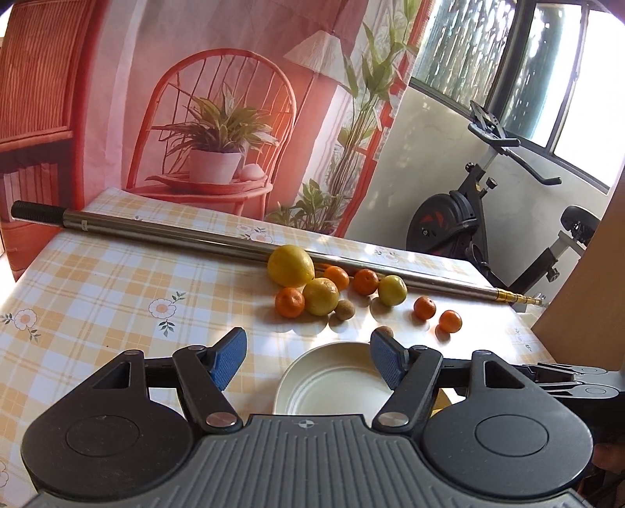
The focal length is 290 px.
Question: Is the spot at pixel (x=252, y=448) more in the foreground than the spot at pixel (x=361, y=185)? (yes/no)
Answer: Yes.

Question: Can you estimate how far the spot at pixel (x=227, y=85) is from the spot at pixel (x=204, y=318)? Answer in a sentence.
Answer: The direct distance between the spot at pixel (x=204, y=318) and the spot at pixel (x=227, y=85) works out to 51.3 cm.

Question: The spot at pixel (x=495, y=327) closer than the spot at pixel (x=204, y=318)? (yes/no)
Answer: No.

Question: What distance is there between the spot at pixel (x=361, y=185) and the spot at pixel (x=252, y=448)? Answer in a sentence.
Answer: As the crow flies, the spot at pixel (x=361, y=185) to the spot at pixel (x=252, y=448) is 115.2 cm.

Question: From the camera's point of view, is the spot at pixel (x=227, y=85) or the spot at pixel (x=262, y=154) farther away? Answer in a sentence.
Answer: Comparing the spot at pixel (x=227, y=85) and the spot at pixel (x=262, y=154), the more distant object is the spot at pixel (x=262, y=154).

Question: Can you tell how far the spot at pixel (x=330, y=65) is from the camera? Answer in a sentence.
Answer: Measured from the camera, the spot at pixel (x=330, y=65) is 67.0 cm away.

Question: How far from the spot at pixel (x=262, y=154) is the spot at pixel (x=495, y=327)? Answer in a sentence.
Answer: The distance from the spot at pixel (x=495, y=327) to the spot at pixel (x=262, y=154) is 69.2 cm.

